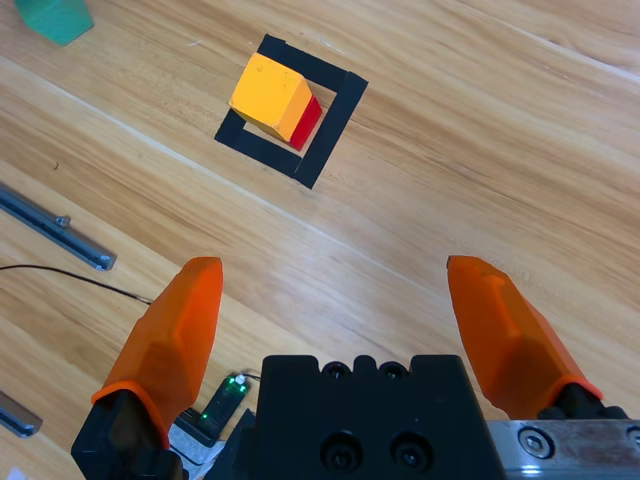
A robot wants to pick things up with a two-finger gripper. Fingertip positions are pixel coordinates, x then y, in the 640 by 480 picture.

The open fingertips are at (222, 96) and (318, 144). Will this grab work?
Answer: Yes

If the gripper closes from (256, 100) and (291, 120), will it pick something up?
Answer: No

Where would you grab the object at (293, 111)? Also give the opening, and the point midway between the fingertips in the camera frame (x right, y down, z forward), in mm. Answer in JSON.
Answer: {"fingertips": [[273, 53], [284, 158]], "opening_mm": 80, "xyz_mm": [-31, -106, 292]}

